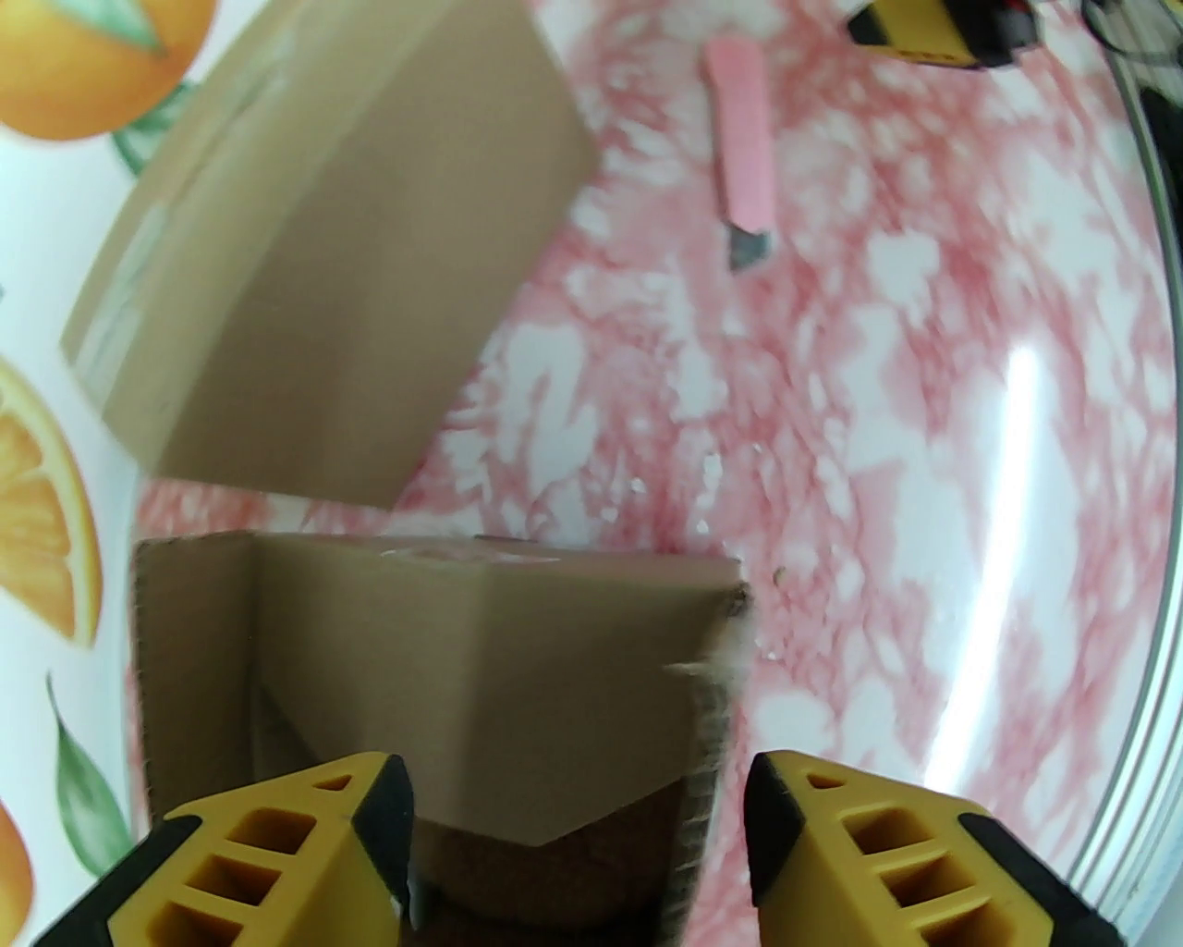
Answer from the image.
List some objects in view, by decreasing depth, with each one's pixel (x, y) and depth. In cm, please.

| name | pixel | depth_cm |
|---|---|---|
| pink utility knife | [735, 64] | 30.8 |
| brown cardboard box | [295, 293] | 18.9 |

